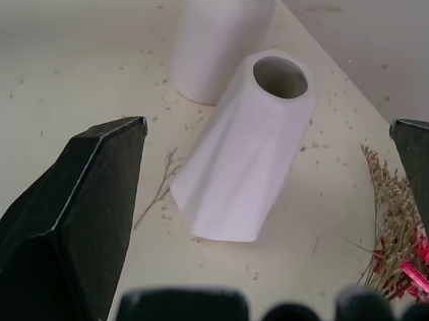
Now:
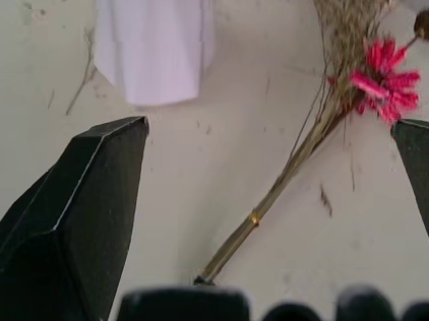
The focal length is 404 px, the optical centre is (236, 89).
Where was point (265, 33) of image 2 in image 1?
[321, 192]
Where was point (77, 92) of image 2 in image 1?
[148, 209]
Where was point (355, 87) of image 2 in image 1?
[402, 273]
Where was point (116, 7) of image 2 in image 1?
[218, 157]
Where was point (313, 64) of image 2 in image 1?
[360, 233]
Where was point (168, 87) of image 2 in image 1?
[232, 229]
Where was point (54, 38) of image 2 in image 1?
hidden
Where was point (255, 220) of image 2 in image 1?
out of view
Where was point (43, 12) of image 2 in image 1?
hidden
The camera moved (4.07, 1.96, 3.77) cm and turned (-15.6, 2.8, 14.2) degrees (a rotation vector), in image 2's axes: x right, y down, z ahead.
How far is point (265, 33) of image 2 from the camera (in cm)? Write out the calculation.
In image 1: (321, 192)
Lens distortion: small
Without the rotation = (321, 192) rotated by (15.6, -2.8, -14.2) degrees = (307, 60)
Disparity in x = 307 - 265 = 42 px
Pixels from centre = 307 - 236 = 71 px
Depth = (focal length * move right - pixels from centre * move ahead) / disparity = (404 * 4.07 - 71 * 3.77) / 42 = (1644.28 - 267.67) / 42 = 1376.61 / 42 = 32.8 cm
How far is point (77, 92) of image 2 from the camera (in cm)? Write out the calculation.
In image 1: (148, 209)
Lens distortion: small
Without the rotation = (148, 209) rotated by (15.6, -2.8, -14.2) degrees = (150, 117)
Disparity in x = 150 - 77 = 73 px
Pixels from centre = 150 - 236 = -86 px
Depth = (focal length * move right - pixels from centre * move ahead) / disparity = (404 * 4.07 - (-86) * 3.77) / 73 = (1644.28 - (-324.22)) / 73 = 1968.5 / 73 = 27.0 cm
